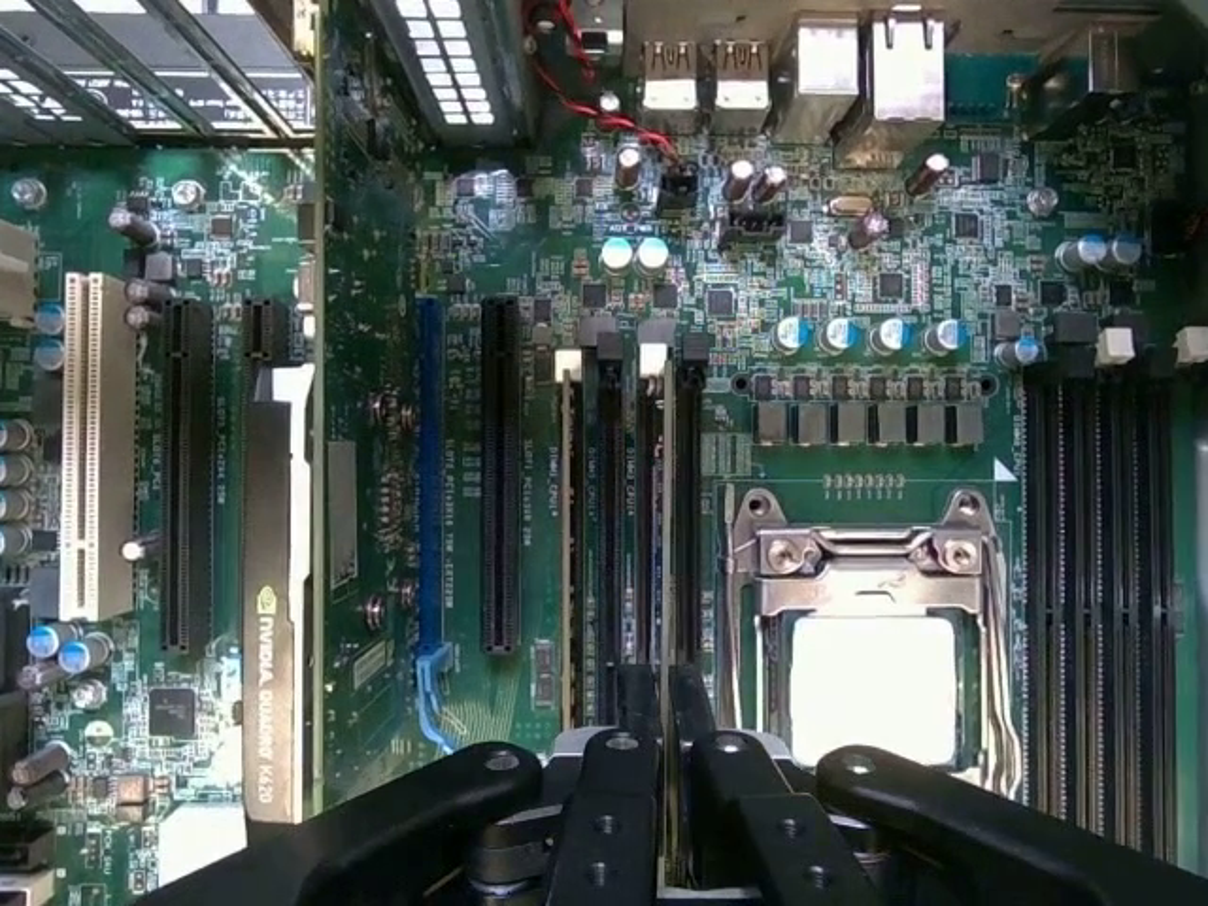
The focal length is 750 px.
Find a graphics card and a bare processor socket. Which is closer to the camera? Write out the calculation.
Graphics card: pixel (280, 587), depth ≈ 12.6 cm
Bare processor socket: pixel (874, 654), depth ≈ 18.9 cm
Comparison: 12.6 < 18.9
Closer to the camera: graphics card
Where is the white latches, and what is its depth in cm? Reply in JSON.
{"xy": [569, 365], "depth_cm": 17.7}
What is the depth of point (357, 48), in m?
0.14
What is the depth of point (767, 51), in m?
0.18
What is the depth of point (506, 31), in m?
0.15
